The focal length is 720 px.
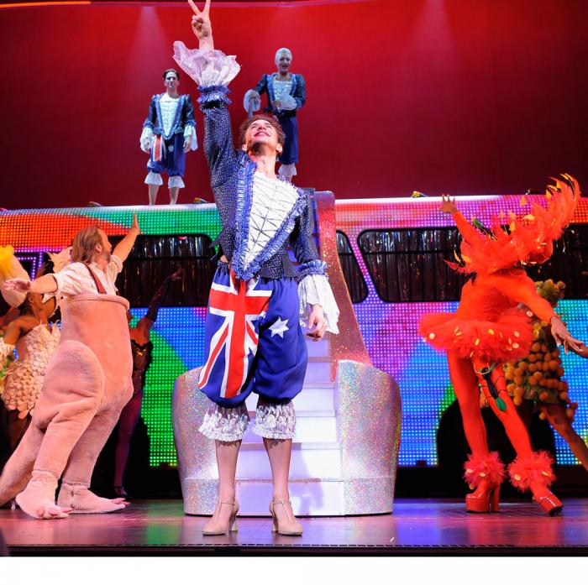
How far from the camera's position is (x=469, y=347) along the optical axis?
4047 millimetres

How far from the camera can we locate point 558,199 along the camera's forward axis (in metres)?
4.12

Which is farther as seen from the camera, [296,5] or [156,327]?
[296,5]

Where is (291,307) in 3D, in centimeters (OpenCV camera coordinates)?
(-1, 6, 296)

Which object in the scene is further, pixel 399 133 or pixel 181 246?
pixel 399 133

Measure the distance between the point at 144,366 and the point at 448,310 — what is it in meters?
2.46

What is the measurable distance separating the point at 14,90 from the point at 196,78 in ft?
24.7

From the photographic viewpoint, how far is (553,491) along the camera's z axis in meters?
5.53

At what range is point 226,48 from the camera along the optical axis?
9711mm

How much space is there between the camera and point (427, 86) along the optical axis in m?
9.52

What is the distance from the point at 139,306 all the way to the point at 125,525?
9.47 feet

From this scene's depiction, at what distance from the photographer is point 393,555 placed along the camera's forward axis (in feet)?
7.61

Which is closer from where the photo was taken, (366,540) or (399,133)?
(366,540)

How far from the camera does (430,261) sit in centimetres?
593

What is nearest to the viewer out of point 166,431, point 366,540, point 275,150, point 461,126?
point 366,540

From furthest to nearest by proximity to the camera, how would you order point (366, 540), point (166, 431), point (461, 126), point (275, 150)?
point (461, 126) > point (166, 431) > point (275, 150) > point (366, 540)

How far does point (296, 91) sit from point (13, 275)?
3.75 meters

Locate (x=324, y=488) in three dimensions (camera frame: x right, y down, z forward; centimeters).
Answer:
(16, 100, 368)

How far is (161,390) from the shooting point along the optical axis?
5.70m

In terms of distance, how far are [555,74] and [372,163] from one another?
2599 millimetres

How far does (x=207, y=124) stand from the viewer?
3.01 metres

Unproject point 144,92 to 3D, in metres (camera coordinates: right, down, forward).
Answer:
(-1.99, -2.66, 9.64)

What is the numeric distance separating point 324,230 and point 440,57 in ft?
16.9
